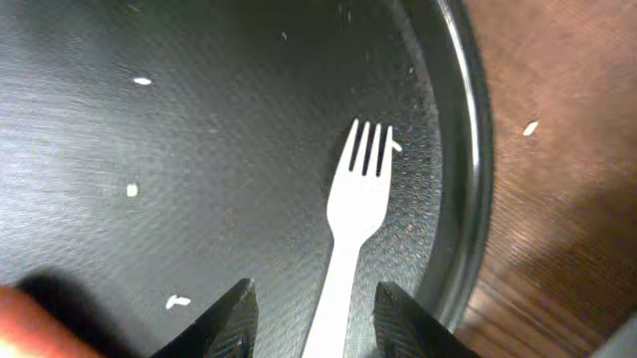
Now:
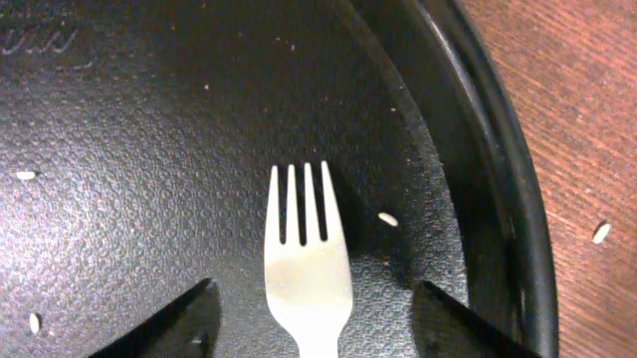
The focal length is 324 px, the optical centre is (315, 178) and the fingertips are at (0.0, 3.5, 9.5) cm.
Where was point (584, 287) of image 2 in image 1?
[516, 168]
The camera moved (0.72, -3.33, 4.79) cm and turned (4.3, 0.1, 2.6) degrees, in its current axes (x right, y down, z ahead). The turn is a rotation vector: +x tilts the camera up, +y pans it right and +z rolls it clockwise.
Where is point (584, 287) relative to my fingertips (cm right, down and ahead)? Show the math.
Match in image 1: (516, 168)
Lens distortion: small
Corrected for the turn = (516, 168) rotated by (-4.3, -0.1, -2.6) degrees = (515, 183)
Shift in y = 183 − 287 = -104 px
Pixels from centre = 183 − 178 = 5 px
Depth = (focal length × move down − pixels from centre × move ahead) / shift = (324 × (-3.33) − 5 × 4.79) / (-104) = (-1078.92 − 23.95) / (-104) = -1102.87 / (-104) = 10.6 cm
Right of the camera = (x − centre x) × depth / focal length = (584 − 315) × 10.6 / 324 = 8.8 cm
Down from the camera = (y − centre y) × depth / focal length = (287 − 178) × 10.6 / 324 = 3.6 cm
From the fingertips = (right, down, depth) − fingertips = (8.8, 3.6, 10.6) − (0.0, 3.5, 9.5) = (8.8, 0.1, 1.1) cm
Between the fingers? no
